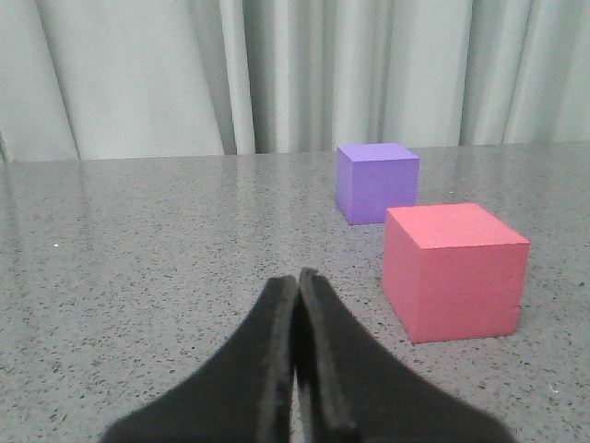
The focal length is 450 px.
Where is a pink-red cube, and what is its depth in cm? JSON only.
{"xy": [455, 262], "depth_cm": 23.7}
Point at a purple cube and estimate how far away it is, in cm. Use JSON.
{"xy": [375, 174], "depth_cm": 39.4}
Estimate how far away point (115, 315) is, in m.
0.282
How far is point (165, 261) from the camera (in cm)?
34.7
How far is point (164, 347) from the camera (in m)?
0.252
